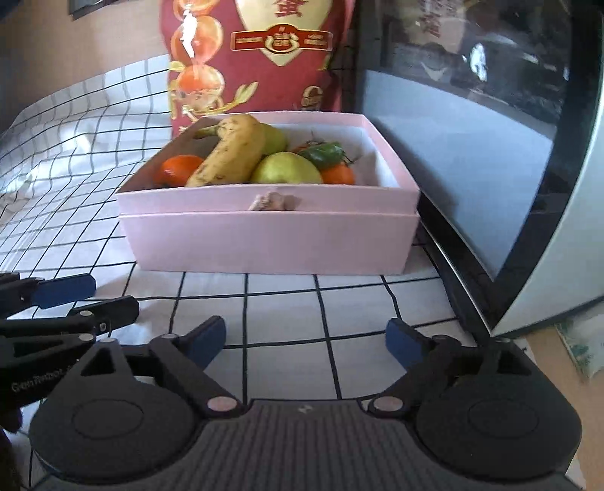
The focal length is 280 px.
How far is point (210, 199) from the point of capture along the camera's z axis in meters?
0.16

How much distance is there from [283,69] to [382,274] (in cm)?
26.1

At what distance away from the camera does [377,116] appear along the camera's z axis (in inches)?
11.89

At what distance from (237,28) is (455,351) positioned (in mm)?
370

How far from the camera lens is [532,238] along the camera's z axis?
3.82 inches

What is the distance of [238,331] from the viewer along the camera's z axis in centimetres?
15.8

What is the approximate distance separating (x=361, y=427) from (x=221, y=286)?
0.498ft

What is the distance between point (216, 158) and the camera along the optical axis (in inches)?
7.36

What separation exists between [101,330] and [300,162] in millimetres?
174

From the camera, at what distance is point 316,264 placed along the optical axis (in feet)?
0.62

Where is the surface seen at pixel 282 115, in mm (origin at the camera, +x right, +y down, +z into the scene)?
(-27, -159, 299)

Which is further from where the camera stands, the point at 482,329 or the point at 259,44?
the point at 259,44

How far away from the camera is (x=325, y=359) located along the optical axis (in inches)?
5.71

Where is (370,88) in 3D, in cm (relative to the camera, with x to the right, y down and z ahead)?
(8.2, -20.7, 30.7)

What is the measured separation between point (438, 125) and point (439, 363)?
18.0 centimetres

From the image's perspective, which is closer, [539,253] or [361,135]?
[539,253]

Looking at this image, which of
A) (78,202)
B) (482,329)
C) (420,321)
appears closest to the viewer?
(482,329)

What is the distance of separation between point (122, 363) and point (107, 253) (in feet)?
0.63

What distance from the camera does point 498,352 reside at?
7.0 cm

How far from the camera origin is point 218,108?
0.32 m

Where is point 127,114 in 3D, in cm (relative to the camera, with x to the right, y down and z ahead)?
(-30.5, -23.8, 37.2)

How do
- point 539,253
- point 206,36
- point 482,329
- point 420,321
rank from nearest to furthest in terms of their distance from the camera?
point 539,253 → point 482,329 → point 420,321 → point 206,36

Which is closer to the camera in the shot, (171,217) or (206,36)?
(171,217)
